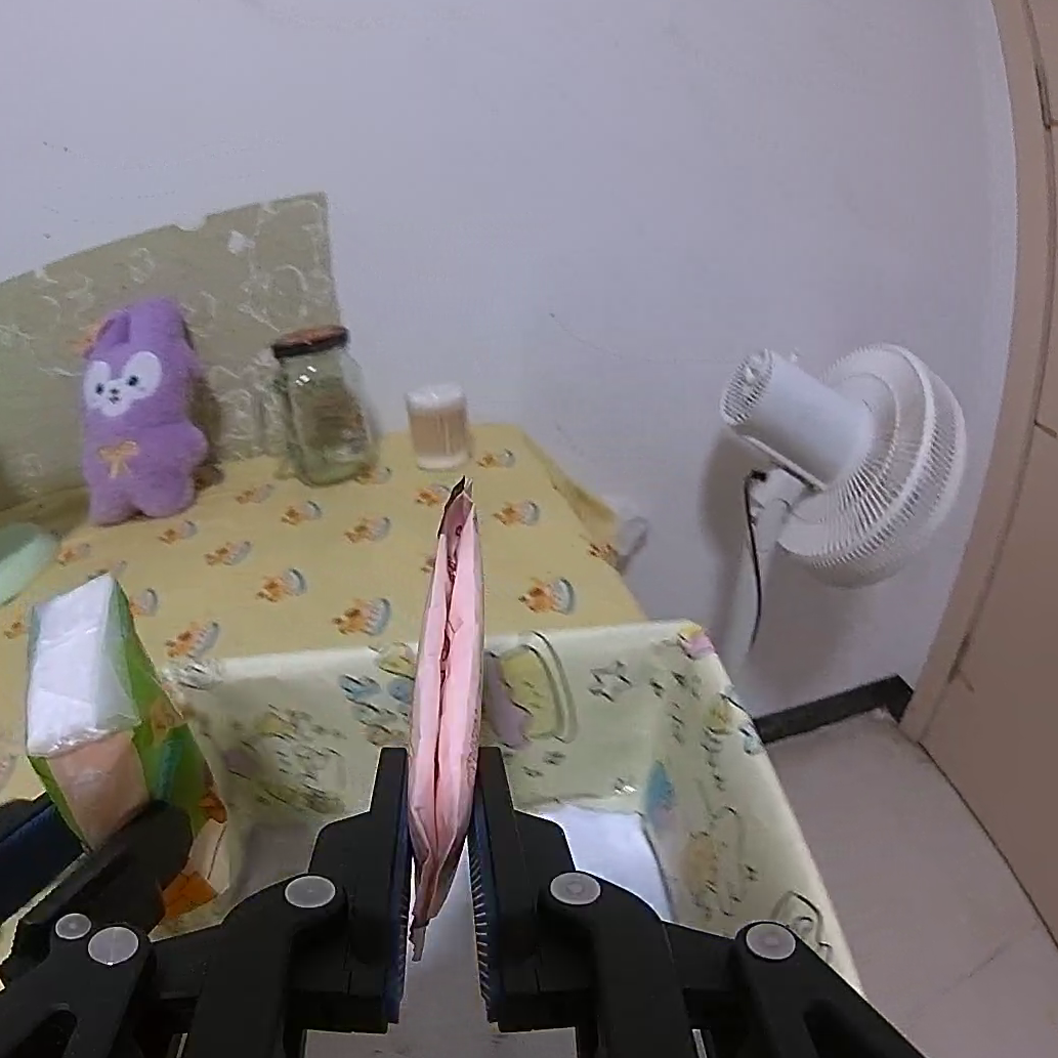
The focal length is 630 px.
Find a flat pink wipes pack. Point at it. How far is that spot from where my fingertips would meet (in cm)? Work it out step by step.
Where the fingertips would meet: pixel (440, 783), depth ≈ 12.9 cm
Flat pink wipes pack: pixel (451, 662), depth ≈ 10.7 cm
Forward = object depth − fingertip depth = 10.7 − 12.9 = -2.2 cm
Right of the fingertips ≈ 0.2 cm
Down from the fingertips ≈ -2.8 cm
Straight-line distance = √(forward² + right² + down²) = √((-2.2)² + 0.2² + (-2.8)²) = 3.6 cm
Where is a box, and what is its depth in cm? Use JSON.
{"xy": [706, 754], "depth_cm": 18.1}
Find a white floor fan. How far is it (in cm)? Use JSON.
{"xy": [850, 457], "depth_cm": 54.6}
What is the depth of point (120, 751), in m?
0.108
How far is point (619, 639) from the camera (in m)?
0.211
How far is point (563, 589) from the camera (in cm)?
40.3
